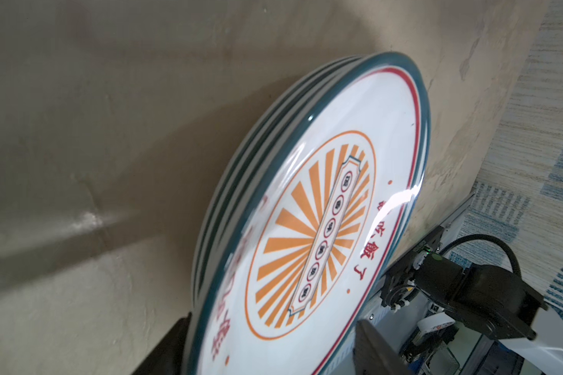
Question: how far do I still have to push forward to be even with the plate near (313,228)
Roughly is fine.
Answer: 6 cm

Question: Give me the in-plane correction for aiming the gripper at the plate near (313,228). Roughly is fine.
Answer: right 2 cm; up 0 cm

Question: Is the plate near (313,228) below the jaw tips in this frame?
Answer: no

